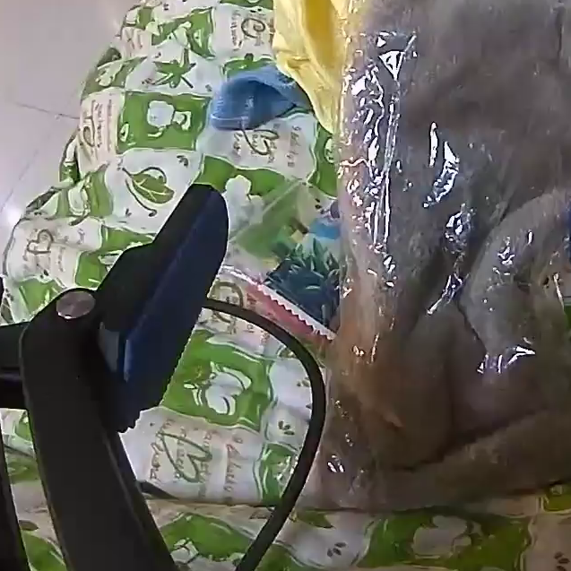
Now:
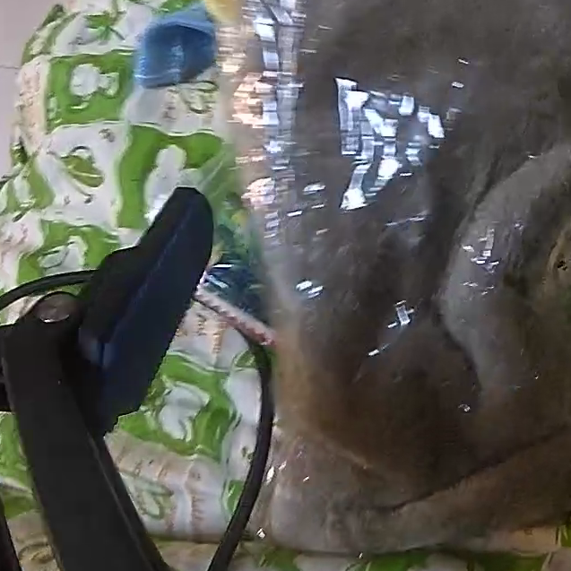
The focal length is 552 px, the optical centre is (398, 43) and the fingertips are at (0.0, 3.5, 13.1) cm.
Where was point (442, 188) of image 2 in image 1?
[475, 211]
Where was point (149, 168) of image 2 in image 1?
[217, 191]
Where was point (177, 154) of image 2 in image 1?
[243, 183]
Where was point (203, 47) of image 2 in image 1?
[271, 102]
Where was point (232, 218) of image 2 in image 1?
[290, 237]
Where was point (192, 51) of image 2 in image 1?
[260, 104]
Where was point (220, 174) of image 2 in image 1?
[280, 203]
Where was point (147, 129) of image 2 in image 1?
[218, 160]
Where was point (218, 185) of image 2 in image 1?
[278, 211]
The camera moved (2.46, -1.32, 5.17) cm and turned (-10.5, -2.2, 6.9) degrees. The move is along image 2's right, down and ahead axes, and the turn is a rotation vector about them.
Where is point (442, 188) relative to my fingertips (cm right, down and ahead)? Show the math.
Match in image 1: (475, 211)
Lens distortion: small
With the camera's turn undone = (475, 211) rotated by (10.5, 2.2, -6.9) degrees = (507, 95)
Shift in y = 95 - 188 = -93 px
Pixels from centre = 95 - 43 = 52 px
Depth = (focal length * move down - pixels from centre * move ahead) / shift = (552 * (-1.32) - 52 * 5.17) / (-93) = (-728.64 - 268.84) / (-93) = -997.48 / (-93) = 10.7 cm
Right of the camera = (x - centre x) * depth / focal length = (442 - 398) * 10.7 / 552 = 0.9 cm
Down from the camera = (y - centre y) * depth / focal length = (188 - 43) * 10.7 / 552 = 2.8 cm
Offset = (right, down, depth) - fingertips = (0.9, 2.8, 10.7) - (0.0, 3.5, 13.1) = (0.9, -0.7, -2.4) cm
If I closed now, would that point be between the fingertips? maybe
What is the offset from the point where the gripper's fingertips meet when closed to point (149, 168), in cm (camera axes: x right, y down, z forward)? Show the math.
Match in image 1: (217, 191)
Lens distortion: too large to triangulate
Depth by eye ~ 16.8 cm
Right of the camera ~ -8.3 cm
Down from the camera ~ 4.2 cm
Offset = (right, down, depth) - fingertips = (-8.3, 4.2, 16.8) - (0.0, 3.5, 13.1) = (-8.3, 0.7, 3.7) cm
If I closed now, would that point be between the fingertips? no
